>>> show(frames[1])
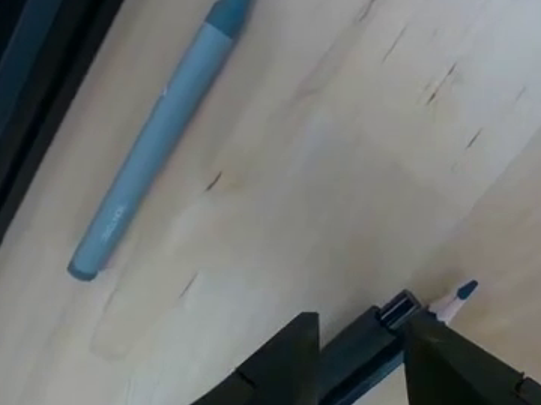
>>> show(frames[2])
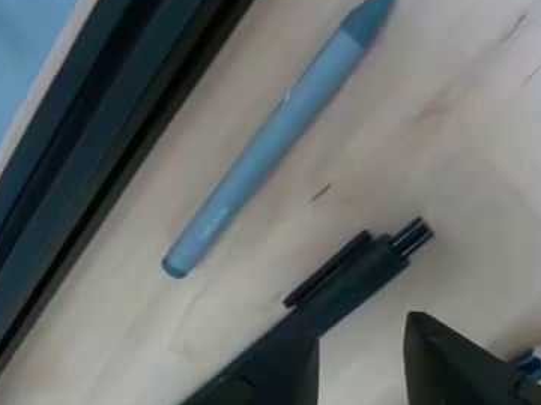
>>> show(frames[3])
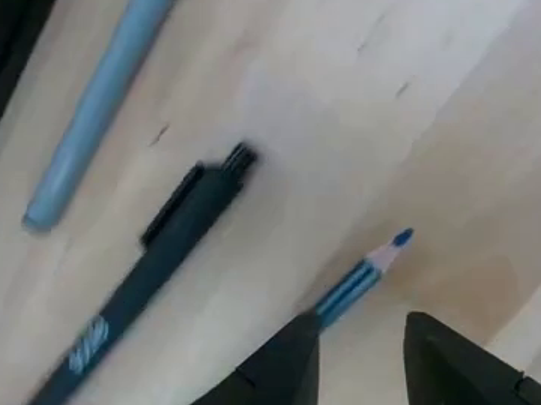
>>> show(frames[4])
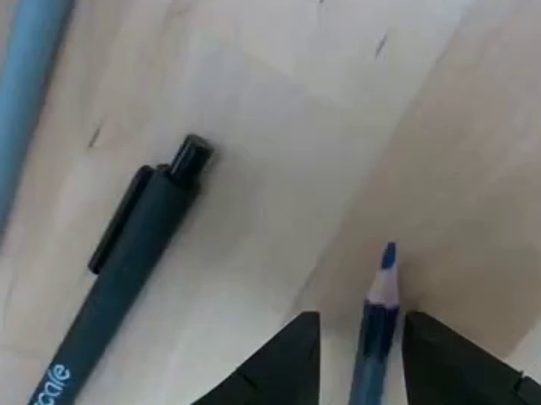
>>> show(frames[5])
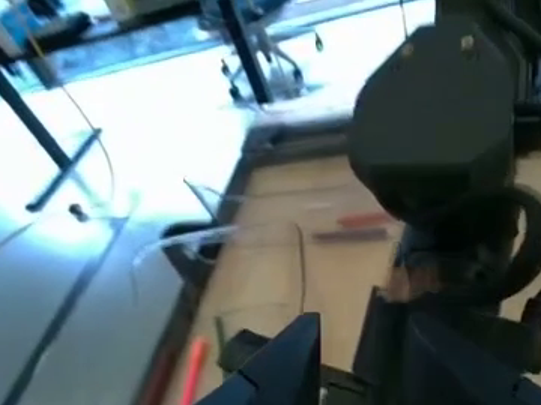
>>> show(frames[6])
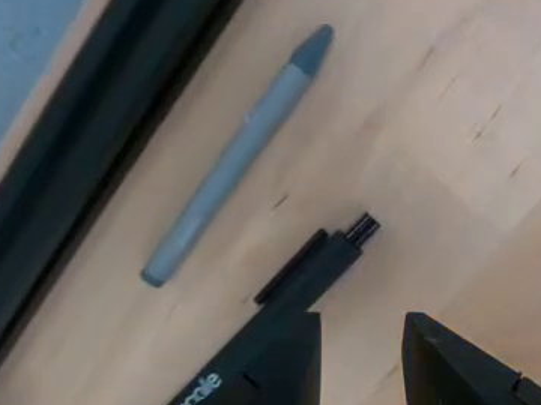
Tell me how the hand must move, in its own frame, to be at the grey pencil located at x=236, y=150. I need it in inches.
The fingertips need to go 1.3in to the left, 1.4in up and 1.6in forward.

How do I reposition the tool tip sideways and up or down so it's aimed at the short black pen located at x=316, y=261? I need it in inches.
Jog 0.4in to the left and 0.2in up.

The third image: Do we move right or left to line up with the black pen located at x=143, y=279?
Left, I think.

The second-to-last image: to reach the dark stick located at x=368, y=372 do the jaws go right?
yes

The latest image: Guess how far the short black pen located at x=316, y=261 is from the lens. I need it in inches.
Its depth is about 5.4in.

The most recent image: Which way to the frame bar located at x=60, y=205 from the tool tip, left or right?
Left, no doubt.

